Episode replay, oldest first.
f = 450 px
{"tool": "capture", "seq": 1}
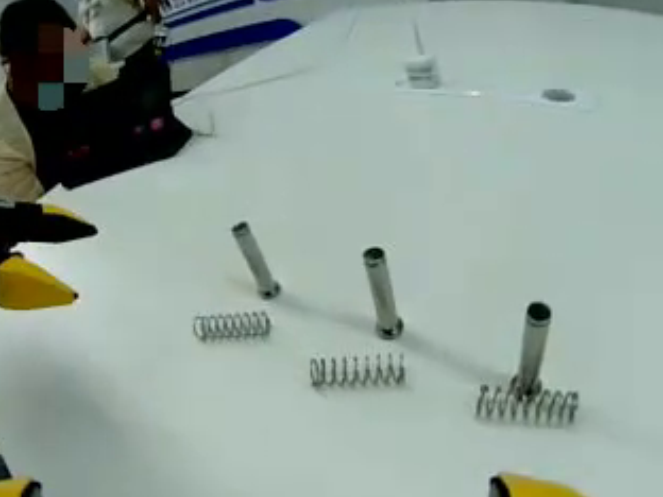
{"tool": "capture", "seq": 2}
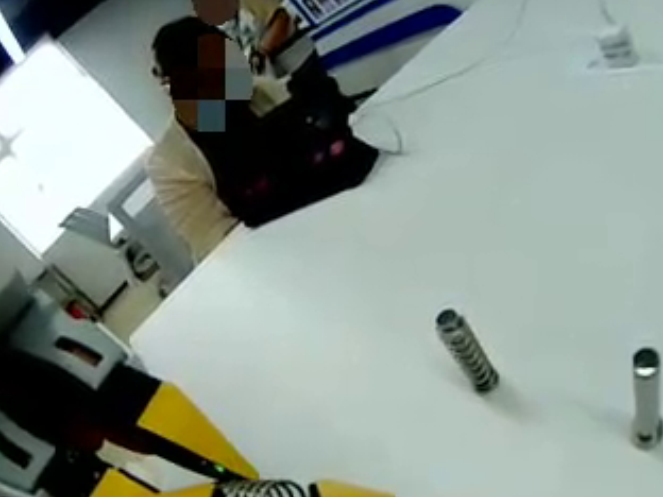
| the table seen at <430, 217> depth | 0.40 m. |
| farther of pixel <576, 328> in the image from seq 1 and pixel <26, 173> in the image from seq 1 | Pixel <26, 173> in the image from seq 1. |
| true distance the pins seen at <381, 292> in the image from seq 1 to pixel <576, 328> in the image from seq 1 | 0.12 m. |
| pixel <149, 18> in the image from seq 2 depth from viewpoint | 3.97 m. |
